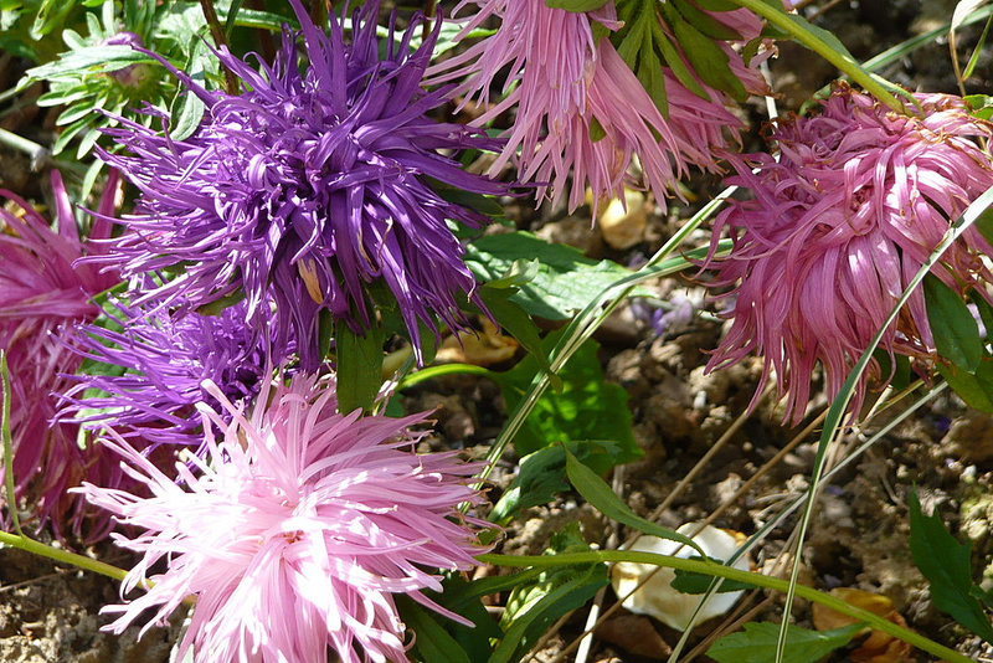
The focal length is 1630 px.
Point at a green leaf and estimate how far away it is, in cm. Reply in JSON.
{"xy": [551, 276], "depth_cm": 48.3}
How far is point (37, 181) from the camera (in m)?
0.59
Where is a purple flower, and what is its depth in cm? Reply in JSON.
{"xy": [165, 373], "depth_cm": 41.5}
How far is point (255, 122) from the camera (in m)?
0.37
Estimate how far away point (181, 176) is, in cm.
37.3
